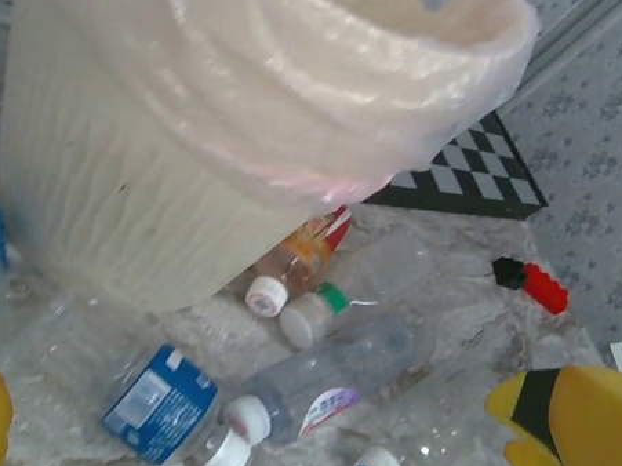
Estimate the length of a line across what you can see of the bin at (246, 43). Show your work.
True size: about 27.4 cm
Opposite edges: (6, 87), (515, 87)
Size in the image = 515 - 6 = 509 px
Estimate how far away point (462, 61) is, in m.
0.21
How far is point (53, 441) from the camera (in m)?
0.33
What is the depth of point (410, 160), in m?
0.25
